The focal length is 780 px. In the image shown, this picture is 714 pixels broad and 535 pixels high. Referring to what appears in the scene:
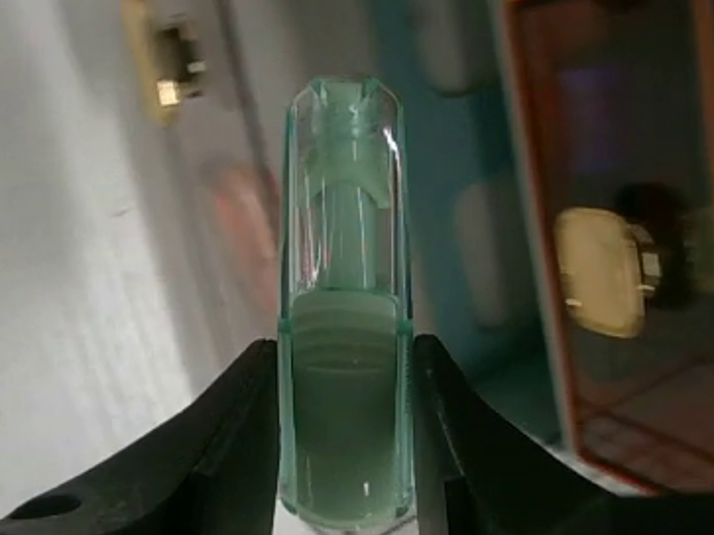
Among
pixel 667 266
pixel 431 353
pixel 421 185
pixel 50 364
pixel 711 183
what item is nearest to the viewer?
pixel 431 353

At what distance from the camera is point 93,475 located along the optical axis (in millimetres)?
86

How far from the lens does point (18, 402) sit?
26.0cm

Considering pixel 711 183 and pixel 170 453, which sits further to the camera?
pixel 711 183

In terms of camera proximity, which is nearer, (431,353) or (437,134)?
(431,353)

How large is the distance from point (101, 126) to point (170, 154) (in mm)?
25

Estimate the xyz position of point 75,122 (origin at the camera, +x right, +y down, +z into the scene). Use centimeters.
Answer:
(-9.3, -4.8, 25.8)

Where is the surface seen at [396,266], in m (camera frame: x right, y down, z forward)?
(0.007, 0.000, 0.138)

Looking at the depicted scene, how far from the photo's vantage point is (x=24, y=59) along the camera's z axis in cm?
24.7

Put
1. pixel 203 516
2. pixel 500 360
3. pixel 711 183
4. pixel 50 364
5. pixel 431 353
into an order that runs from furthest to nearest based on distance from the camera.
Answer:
pixel 500 360, pixel 50 364, pixel 711 183, pixel 431 353, pixel 203 516

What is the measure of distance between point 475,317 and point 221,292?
118 mm

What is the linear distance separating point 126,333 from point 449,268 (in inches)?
5.43

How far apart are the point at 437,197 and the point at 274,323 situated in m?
0.088

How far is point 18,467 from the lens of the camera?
0.862 ft

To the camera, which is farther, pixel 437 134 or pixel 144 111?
pixel 437 134

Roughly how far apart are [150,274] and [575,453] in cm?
16.3

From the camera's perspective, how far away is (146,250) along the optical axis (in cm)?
27.5

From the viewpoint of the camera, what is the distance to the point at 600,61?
0.208 meters

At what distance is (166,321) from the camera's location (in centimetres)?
28.2

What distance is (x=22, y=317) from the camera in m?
0.257

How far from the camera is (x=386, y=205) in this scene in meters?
0.135

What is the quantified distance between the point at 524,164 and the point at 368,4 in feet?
0.340

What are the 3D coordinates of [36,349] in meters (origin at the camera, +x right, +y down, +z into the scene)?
(-0.106, 0.027, 0.261)
